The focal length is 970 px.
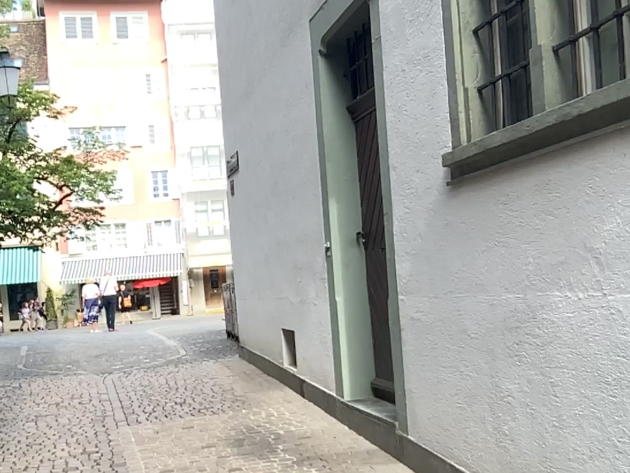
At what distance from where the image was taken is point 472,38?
490cm

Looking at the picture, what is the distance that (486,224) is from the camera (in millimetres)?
4654

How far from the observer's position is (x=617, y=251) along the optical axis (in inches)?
138

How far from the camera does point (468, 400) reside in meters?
5.01

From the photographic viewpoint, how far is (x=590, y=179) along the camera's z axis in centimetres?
369

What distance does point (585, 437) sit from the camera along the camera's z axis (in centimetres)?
380

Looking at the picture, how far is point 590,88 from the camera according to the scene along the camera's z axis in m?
3.79

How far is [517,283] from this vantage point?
4337 millimetres
